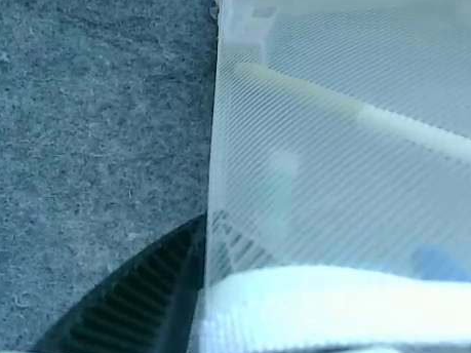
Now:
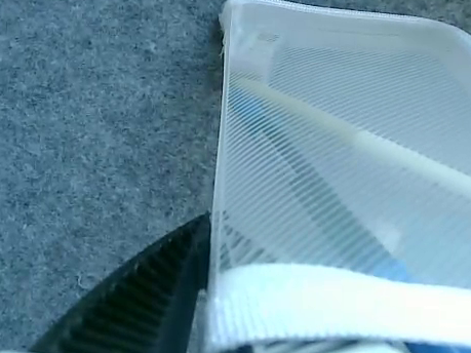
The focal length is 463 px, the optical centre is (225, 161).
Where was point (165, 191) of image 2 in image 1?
[67, 191]
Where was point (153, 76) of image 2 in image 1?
[16, 85]
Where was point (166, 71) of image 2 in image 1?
[27, 75]
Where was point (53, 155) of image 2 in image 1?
out of view
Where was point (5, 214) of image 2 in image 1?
out of view
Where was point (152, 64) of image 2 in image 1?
[10, 73]
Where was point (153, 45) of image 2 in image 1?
[5, 54]
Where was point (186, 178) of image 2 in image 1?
[82, 172]
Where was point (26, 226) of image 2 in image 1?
out of view
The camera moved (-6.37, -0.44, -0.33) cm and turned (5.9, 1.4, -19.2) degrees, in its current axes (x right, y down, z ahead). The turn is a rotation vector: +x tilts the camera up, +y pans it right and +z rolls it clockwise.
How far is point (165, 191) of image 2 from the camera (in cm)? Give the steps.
In image 1: (67, 191)
Lens distortion: small
Without the rotation = (67, 191) rotated by (-5.9, -1.4, 19.2) degrees = (44, 182)
Shift in x = 44 − 165 = -121 px
Pixels from centre = 44 − 225 = -181 px
Depth = (focal length × move right − pixels from centre × move ahead) ÷ shift = (463 × (-6.37) − (-181) × (-0.33)) ÷ (-121) = (-2949.31 − 59.73) ÷ (-121) = -3009.04 ÷ (-121) = 24.9 cm
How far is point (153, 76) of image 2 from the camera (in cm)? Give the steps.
In image 1: (16, 85)
Lens distortion: small
Without the rotation = (16, 85) rotated by (-5.9, -1.4, 19.2) degrees = (35, 66)
Shift in x = 35 − 153 = -118 px
Pixels from centre = 35 − 225 = -190 px
Depth = (focal length × move right − pixels from centre × move ahead) ÷ shift = (463 × (-6.37) − (-190) × (-0.33)) ÷ (-118) = (-2949.31 − 62.7) ÷ (-118) = -3012.01 ÷ (-118) = 25.5 cm
